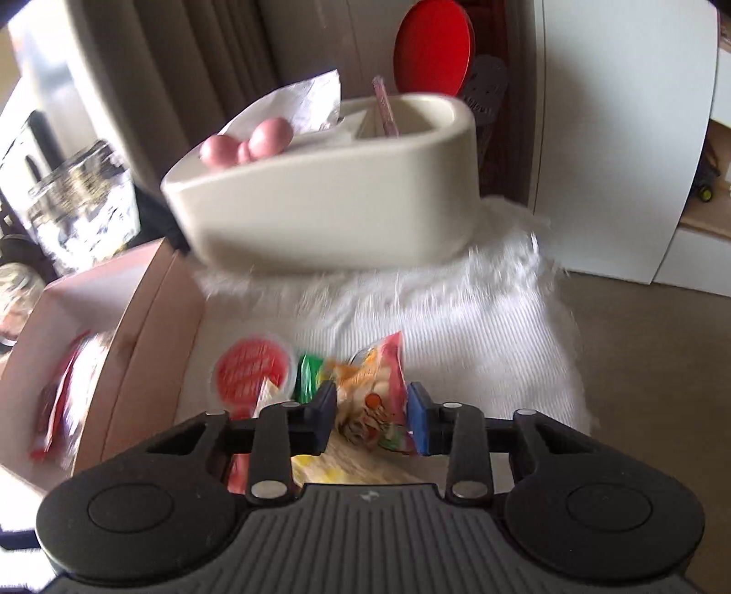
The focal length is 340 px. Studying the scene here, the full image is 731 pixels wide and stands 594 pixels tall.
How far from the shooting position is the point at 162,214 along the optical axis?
269 mm

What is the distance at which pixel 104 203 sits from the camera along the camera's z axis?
0.240m

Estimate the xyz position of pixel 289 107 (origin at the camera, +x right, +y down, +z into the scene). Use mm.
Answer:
(-60, -151, 219)

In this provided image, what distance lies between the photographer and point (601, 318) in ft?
2.535

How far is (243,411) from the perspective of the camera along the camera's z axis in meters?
0.170

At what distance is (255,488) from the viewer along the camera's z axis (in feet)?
0.186

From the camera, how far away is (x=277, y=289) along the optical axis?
252 millimetres

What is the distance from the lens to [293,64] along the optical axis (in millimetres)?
508

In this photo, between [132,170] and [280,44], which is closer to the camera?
[132,170]

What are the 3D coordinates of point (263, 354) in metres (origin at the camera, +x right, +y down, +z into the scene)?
(-0.063, 0.027, 0.195)

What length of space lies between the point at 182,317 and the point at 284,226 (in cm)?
10.4

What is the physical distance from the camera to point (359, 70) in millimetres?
502

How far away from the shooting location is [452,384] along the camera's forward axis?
0.587 feet

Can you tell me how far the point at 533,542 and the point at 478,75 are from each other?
902 mm

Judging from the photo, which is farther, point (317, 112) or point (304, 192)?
point (317, 112)

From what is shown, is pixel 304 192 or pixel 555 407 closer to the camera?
pixel 555 407

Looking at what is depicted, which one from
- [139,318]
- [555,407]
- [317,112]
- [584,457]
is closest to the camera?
[584,457]

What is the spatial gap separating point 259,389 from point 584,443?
158 mm

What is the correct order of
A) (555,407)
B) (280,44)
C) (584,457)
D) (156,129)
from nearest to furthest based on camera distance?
1. (584,457)
2. (555,407)
3. (156,129)
4. (280,44)

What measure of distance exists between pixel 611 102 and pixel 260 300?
769 mm

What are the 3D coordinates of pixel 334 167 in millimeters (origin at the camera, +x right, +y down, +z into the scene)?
(-20, -80, 180)

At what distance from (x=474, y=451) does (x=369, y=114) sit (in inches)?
8.93

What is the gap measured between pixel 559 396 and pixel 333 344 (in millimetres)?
138
